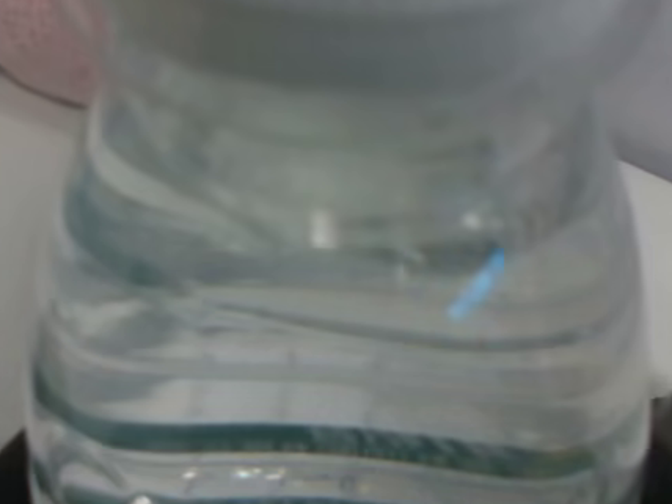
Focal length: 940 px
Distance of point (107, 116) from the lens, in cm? 29 cm
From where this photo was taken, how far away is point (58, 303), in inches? 10 in
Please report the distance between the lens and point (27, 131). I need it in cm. 29 cm
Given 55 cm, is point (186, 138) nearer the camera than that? yes
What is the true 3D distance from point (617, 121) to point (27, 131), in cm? 19 cm
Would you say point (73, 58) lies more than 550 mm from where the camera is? no
